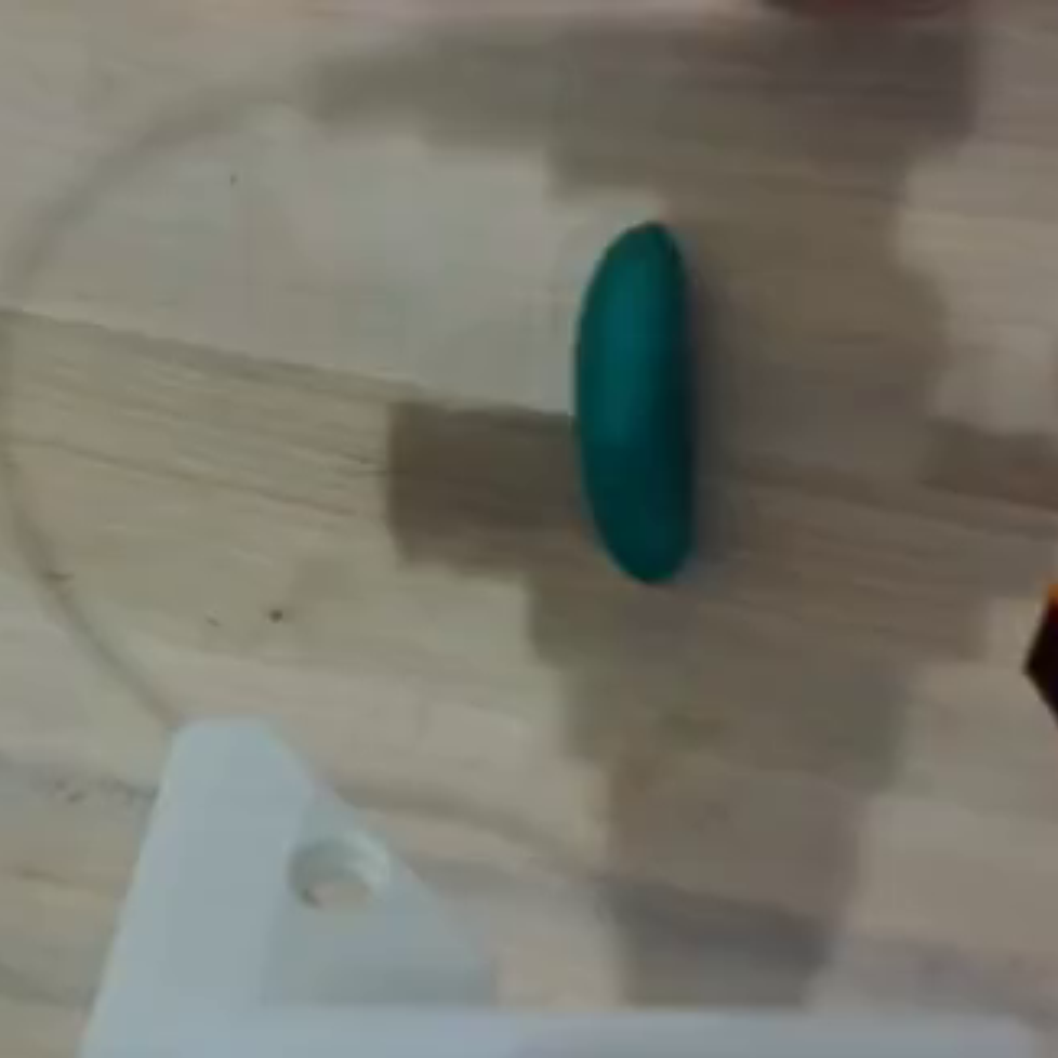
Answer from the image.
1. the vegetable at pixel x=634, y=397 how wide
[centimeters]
Roughly 3.2cm.
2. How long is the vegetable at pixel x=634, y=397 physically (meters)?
I'd say 0.089m.
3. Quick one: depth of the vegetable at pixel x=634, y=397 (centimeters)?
Estimated at 30.1cm.
